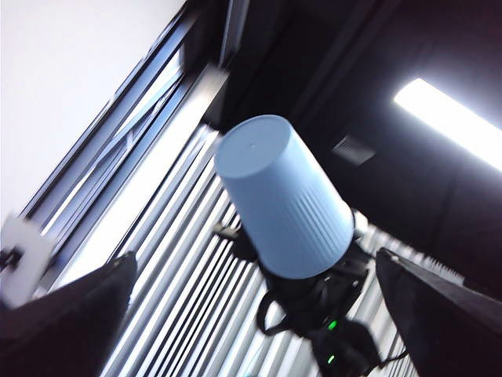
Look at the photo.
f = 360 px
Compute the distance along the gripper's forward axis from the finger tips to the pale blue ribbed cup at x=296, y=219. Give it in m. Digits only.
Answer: 0.122
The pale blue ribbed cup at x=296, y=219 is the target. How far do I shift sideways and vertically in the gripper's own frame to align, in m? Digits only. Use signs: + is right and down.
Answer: 0.029, 0.041
